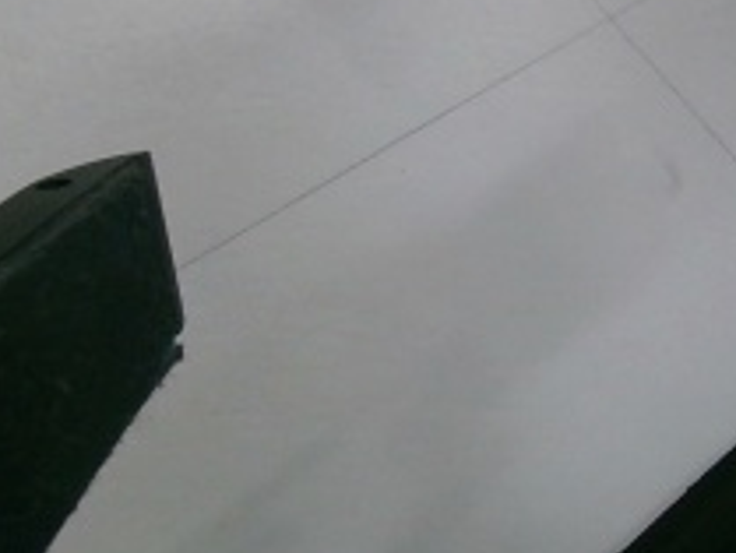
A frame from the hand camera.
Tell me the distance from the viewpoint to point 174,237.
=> I'd estimate 7.1 inches.
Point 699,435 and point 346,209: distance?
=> They're about 3.9 inches apart.
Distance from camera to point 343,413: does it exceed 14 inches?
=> No
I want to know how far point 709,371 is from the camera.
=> Approximately 6.8 inches.
